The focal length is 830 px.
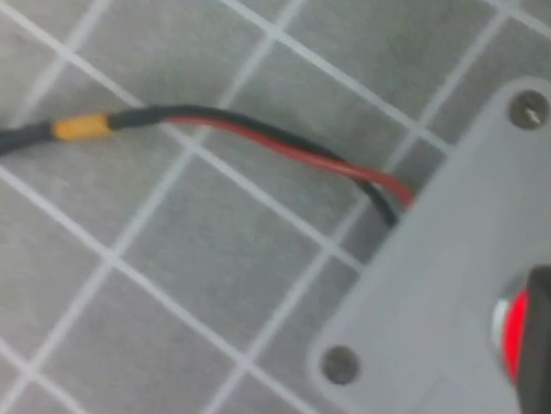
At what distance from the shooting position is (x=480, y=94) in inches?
8.81

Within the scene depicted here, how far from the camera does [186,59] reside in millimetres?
239

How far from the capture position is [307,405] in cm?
22.8

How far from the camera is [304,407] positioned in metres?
0.229

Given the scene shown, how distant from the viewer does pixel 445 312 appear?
161 mm

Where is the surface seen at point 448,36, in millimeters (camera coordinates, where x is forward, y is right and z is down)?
(226, 47, -47)

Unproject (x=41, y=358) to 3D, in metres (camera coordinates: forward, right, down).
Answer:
(0.243, -0.068, 0.044)

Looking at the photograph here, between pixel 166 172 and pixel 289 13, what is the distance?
0.189 ft

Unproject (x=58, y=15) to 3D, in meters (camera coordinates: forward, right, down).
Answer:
(0.247, -0.065, -0.058)

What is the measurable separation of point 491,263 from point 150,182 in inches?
4.41

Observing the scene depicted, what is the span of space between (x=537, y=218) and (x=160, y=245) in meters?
0.115

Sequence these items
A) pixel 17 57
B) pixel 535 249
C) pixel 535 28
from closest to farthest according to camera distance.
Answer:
pixel 535 249
pixel 535 28
pixel 17 57

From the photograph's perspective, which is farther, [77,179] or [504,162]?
[77,179]

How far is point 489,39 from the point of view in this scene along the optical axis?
0.224 m

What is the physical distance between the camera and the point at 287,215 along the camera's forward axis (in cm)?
23.2

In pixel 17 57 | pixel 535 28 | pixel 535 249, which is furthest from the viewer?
pixel 17 57

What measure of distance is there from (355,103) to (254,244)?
4.8 centimetres

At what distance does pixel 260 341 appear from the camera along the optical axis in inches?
9.11

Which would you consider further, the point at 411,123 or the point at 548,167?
the point at 411,123

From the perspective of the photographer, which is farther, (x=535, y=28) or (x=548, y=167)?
(x=535, y=28)

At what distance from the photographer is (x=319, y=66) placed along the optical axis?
23.2cm

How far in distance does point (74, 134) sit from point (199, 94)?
0.037 meters
